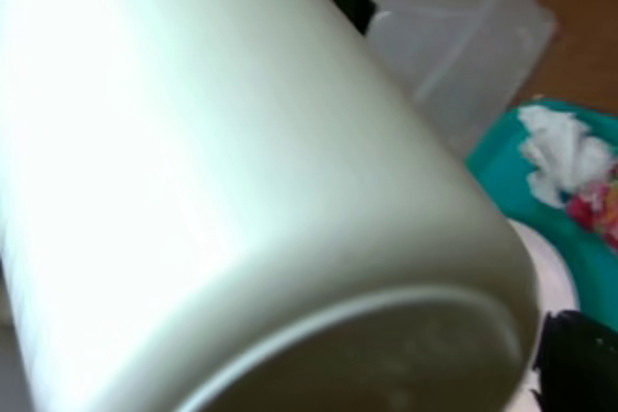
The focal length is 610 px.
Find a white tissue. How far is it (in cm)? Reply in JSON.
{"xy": [568, 155], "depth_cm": 46.8}
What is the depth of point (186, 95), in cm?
7.2
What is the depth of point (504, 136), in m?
0.56
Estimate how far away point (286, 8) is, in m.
0.09
